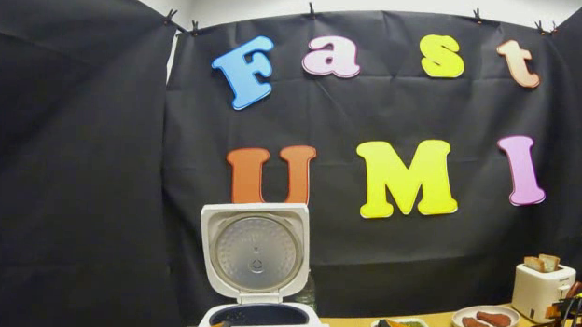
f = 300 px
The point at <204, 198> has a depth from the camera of 40 in.
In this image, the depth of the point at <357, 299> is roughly 33 in.
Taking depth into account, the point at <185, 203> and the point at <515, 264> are 47 in apart.
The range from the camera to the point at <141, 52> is 39 in.
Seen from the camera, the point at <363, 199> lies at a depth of 37 in.
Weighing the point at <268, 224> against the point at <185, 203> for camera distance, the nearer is the point at <268, 224>.
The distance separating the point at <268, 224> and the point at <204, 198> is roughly 20 in.
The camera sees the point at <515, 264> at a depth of 29 in.
